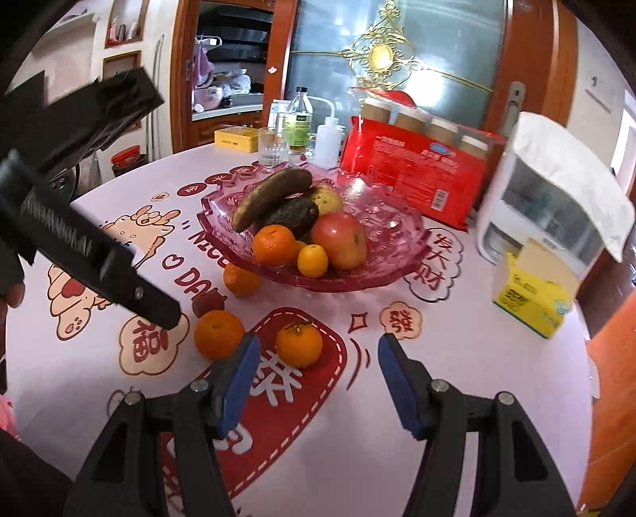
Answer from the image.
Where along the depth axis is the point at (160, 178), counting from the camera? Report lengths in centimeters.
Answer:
44.9 cm.
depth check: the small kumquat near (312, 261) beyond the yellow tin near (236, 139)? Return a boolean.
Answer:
False
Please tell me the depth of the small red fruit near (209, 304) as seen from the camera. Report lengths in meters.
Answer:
0.216 m.
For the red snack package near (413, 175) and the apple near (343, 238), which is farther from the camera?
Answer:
The red snack package.
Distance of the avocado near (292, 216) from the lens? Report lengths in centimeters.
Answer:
26.5 cm.
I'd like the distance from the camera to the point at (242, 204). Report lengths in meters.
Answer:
0.248 m.
